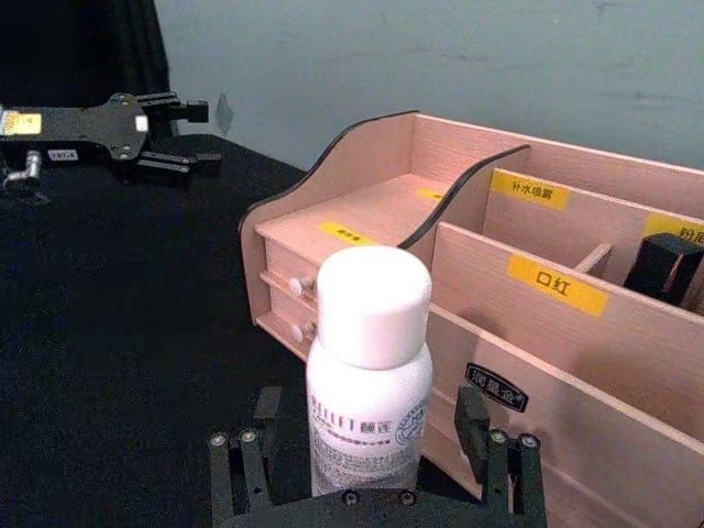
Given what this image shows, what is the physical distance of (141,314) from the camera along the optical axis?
1.152 ft

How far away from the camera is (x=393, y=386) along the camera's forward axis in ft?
0.442

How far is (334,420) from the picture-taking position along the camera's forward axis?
0.142 meters

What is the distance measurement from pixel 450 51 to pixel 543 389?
36.2 centimetres

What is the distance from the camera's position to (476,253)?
9.72 inches

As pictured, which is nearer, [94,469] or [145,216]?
[94,469]

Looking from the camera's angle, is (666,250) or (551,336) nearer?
(666,250)

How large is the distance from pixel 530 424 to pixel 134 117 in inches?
13.69

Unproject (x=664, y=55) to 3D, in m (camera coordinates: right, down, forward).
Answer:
(0.226, -0.149, 0.307)

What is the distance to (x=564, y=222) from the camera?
26.5cm

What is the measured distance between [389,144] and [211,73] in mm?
548

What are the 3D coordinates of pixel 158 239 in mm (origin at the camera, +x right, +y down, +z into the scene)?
(-204, -27, 463)

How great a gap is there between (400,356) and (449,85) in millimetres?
383

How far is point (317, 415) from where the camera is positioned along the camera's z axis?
0.149 meters

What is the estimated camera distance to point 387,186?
37.3 cm

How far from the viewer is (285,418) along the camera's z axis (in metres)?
0.264

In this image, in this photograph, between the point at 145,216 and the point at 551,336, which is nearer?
the point at 551,336

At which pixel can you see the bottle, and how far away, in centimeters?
(369, 374), 13.4 centimeters
